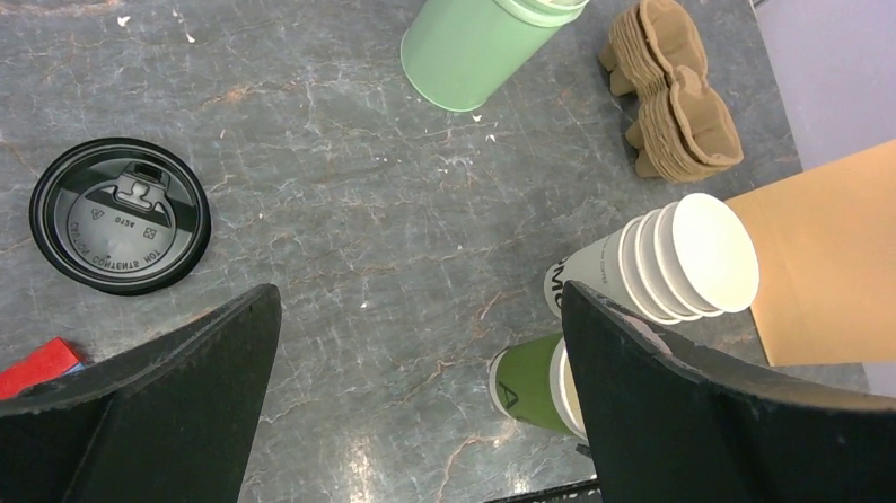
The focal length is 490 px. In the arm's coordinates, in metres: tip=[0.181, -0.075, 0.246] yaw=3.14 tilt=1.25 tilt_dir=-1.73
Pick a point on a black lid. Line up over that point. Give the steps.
Black lid: at (120, 230)
Where the gripper would land: (284, 356)
Offset right in the image ≈ -0.113 m
Offset up in the image ≈ 0.070 m
Image right, in the arm's axes = (cos(yaw), sin(yaw)) = (cos(3.14), sin(3.14)) = (-1.000, 0.002)
Image up, in the arm's axes = (-sin(yaw), cos(yaw)) = (-0.002, -1.000)
Move = offset right * image right + offset up * image up = -0.113 * (-1.000, 0.002) + 0.070 * (-0.002, -1.000) = (0.113, -0.070) m
New position = tip + move = (0.181, -0.075) + (0.113, -0.070) = (0.294, -0.145) m
Length of the move = sqrt(0.113^2 + (-0.070)^2) = 0.133 m
Lined up to begin with (within 0.02 m)? 0.133 >= 0.02, so no
